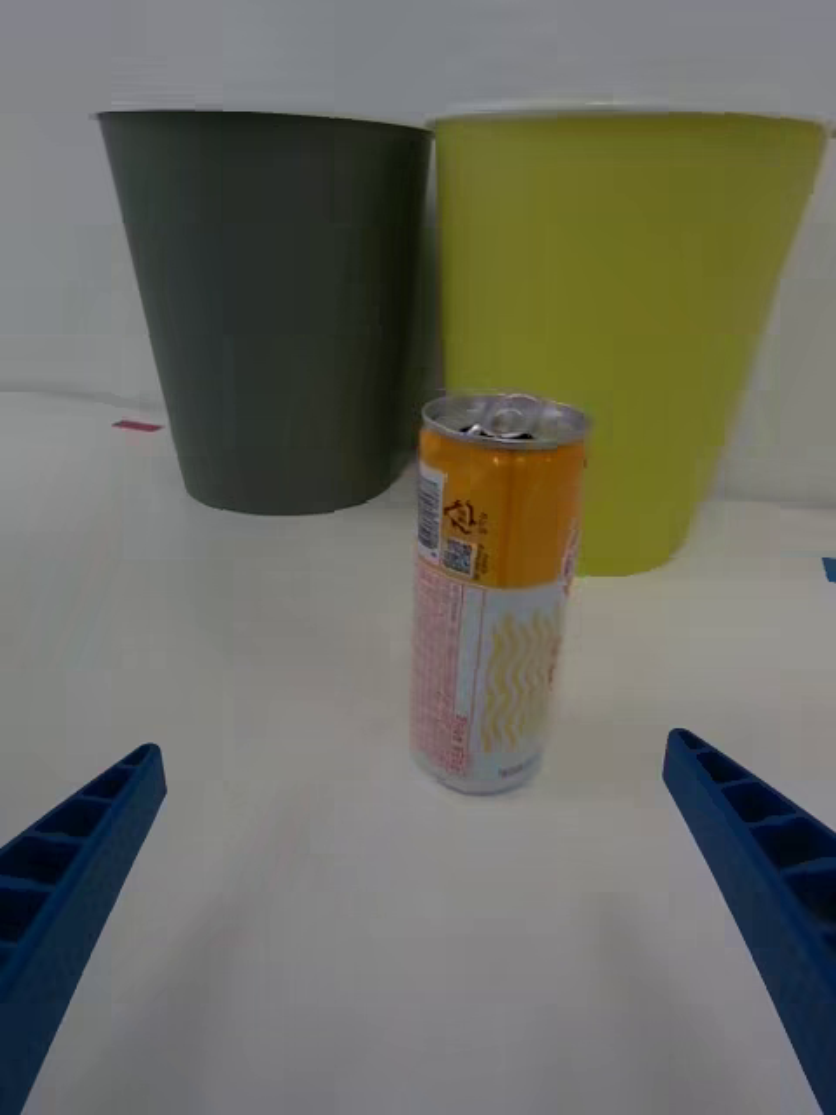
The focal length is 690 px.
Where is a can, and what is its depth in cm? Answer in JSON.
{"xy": [497, 500], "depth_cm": 19.1}
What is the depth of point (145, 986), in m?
0.181
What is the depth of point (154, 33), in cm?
51.0
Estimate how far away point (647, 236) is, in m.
0.300
